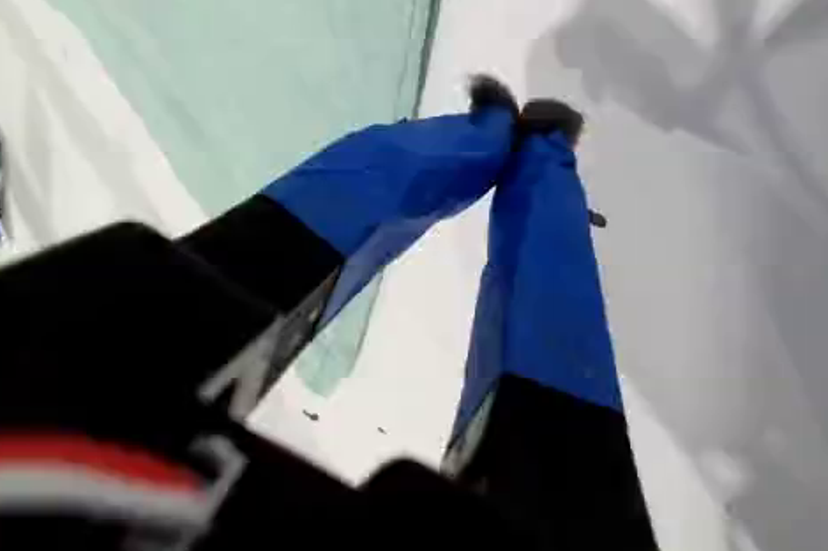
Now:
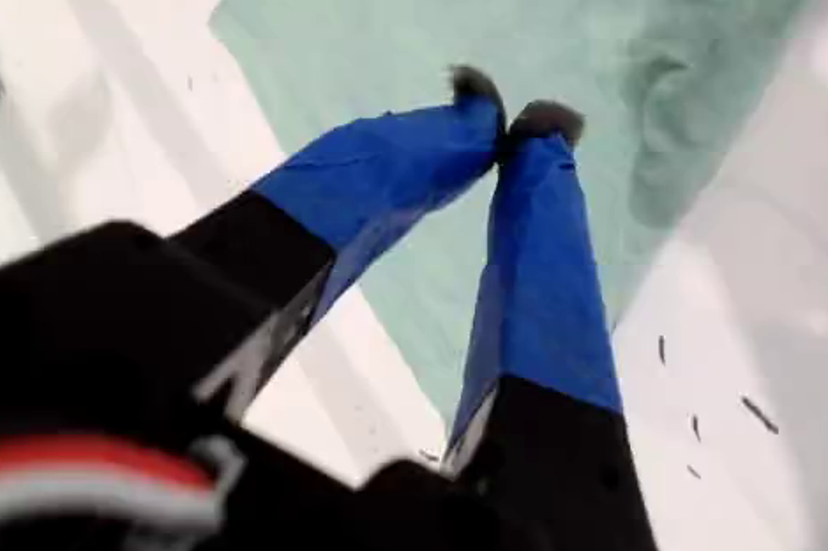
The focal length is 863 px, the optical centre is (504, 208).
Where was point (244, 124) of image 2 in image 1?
[102, 86]
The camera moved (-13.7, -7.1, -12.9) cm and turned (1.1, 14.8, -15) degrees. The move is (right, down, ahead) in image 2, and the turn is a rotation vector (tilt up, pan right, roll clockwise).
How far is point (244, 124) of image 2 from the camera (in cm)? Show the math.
In image 1: (102, 86)
Lens distortion: small
Corrected for the turn = (102, 86) rotated by (-1.1, -14.8, 15) degrees = (-154, -65)
Disparity in x = -154 − 244 = -398 px
Pixels from centre = -154 − 504 = -658 px
Depth = (focal length × move right − pixels from centre × move ahead) ÷ disparity = (863 × (-13.7) − (-658) × (-12.9)) ÷ (-398) = (-11823.1 − 8488.2) ÷ (-398) = -20311.3 ÷ (-398) = 51.0 cm
